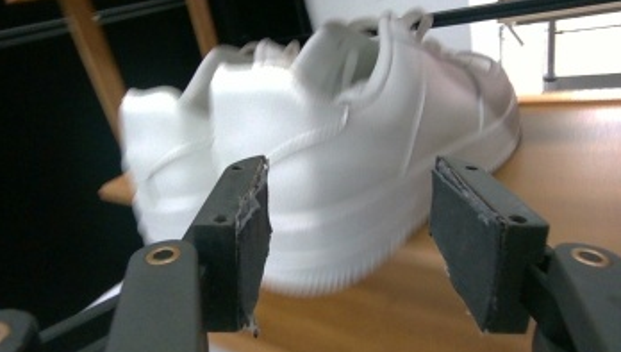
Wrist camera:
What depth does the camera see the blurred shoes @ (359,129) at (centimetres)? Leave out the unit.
18.0
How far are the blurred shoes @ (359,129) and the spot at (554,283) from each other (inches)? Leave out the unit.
4.8
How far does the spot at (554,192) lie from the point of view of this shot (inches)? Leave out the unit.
8.5
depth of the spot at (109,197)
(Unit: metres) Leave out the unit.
0.389
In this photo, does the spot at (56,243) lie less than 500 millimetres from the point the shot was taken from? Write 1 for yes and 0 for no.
0
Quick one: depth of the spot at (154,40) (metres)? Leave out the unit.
1.359
